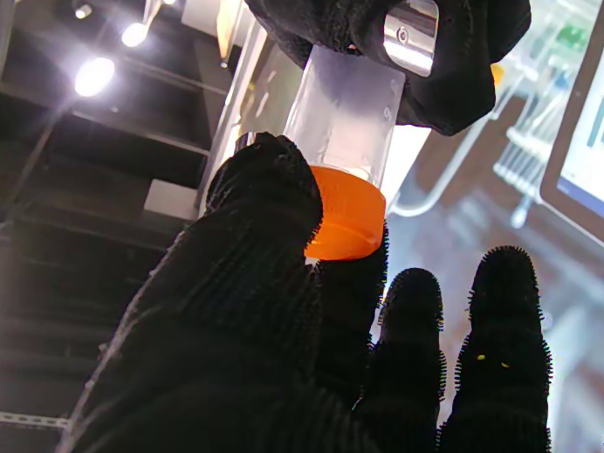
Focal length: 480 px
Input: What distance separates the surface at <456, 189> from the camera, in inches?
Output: 38
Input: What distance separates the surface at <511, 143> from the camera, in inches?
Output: 34
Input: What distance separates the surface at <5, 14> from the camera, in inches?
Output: 48
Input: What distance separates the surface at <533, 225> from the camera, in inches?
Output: 30
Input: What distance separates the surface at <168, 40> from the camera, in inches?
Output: 191
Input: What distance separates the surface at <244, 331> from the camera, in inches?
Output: 3
